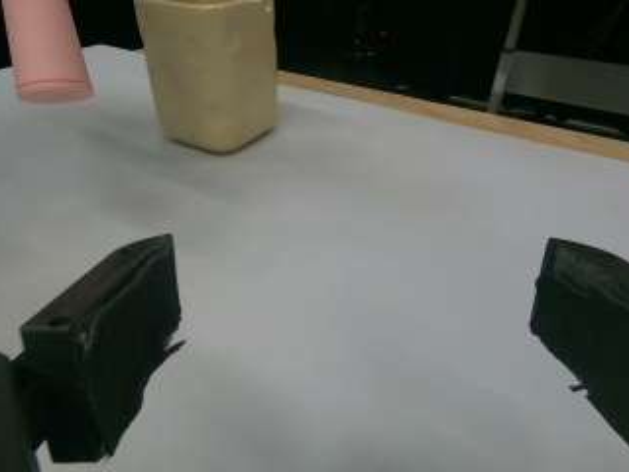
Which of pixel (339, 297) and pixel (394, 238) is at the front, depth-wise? pixel (339, 297)
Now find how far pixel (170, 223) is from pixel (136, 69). 346 mm
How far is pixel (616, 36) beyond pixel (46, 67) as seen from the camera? 1257 mm
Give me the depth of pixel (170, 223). 274 mm
